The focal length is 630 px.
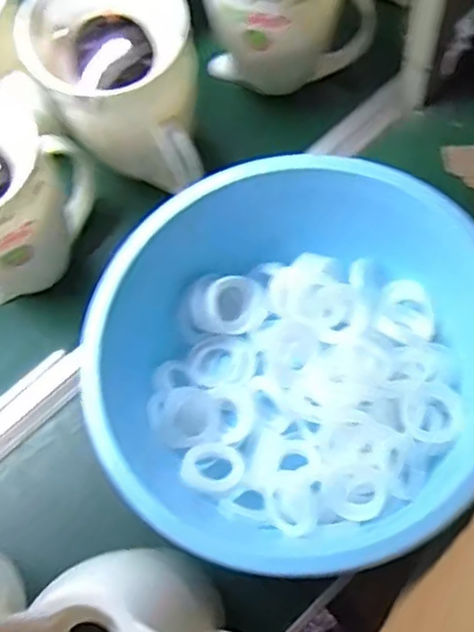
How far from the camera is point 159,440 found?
61.2 cm

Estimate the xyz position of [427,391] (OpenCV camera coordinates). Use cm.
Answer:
(18.2, 7.3, 58.1)

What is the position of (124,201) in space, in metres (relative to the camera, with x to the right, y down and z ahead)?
(-0.130, -0.132, 0.799)

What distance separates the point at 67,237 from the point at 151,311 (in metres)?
0.192

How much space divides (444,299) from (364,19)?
0.354 m

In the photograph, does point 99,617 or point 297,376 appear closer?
point 99,617

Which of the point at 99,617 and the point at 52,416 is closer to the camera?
the point at 99,617

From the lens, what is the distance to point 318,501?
0.560 metres

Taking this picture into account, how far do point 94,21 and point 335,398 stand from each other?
17.11 inches

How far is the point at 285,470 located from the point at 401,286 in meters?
0.227

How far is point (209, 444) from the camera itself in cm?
62.2

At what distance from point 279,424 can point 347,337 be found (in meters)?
0.109

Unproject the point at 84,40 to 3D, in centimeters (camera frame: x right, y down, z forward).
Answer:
(-14.3, -26.1, 66.3)

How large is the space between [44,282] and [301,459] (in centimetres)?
36.7

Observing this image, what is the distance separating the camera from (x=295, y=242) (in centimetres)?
67.6

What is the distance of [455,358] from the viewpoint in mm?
615

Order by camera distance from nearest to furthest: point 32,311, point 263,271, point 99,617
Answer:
point 99,617
point 263,271
point 32,311

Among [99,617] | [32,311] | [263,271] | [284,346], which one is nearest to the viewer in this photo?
[99,617]

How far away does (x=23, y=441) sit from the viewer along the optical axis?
26.96 inches

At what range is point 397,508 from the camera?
21.45 inches

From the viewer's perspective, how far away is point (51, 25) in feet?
2.167

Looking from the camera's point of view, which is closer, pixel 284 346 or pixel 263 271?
pixel 284 346

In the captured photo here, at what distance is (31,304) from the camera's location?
766 millimetres
